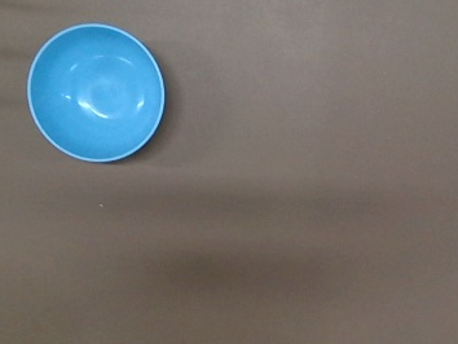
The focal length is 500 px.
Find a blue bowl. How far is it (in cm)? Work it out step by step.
Pixel: (95, 80)
Endpoints: (95, 23), (95, 161)
Span in pixels = 161 - 23 = 138 px
True span ~ 13.6 cm
Depth = focal length * true span / span in pixels = 500 * 13.6 / 138 = 49.3 cm
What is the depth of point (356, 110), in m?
0.548
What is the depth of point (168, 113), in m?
0.544
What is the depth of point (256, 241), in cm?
56.9
